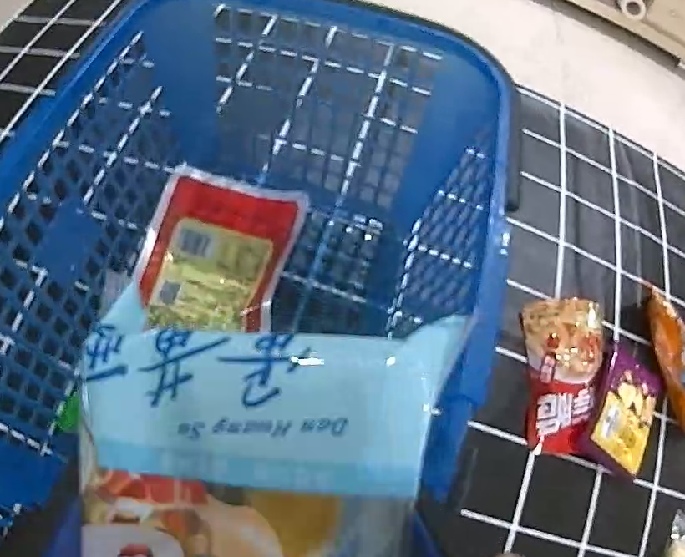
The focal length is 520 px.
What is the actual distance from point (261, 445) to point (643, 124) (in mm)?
1407

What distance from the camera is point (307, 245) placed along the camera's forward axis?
0.30 meters

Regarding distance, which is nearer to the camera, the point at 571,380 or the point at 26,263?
the point at 26,263

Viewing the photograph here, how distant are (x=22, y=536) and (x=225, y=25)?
242 millimetres

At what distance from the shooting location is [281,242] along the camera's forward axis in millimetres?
276

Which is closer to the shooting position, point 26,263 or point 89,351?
point 89,351

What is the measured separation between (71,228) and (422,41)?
0.596 ft

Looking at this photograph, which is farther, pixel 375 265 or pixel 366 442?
pixel 375 265

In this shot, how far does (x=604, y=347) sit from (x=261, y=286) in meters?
0.22

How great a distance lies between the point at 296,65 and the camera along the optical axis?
248mm

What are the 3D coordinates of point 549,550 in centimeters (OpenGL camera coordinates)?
(12.5, -14.6, -24.4)

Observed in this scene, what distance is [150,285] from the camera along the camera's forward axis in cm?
26.4

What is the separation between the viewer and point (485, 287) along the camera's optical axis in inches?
6.16

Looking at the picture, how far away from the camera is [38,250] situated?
0.609 feet

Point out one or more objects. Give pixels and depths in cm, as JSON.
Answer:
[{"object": "red-and-yellow packet", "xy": [220, 259], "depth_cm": 27.7}, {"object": "light-blue cake bag", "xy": [250, 459], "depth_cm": 9.1}]

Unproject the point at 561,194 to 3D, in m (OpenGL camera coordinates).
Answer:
(0.166, 0.064, -0.357)

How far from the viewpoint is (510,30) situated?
1.20 m

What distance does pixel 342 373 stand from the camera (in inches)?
3.84
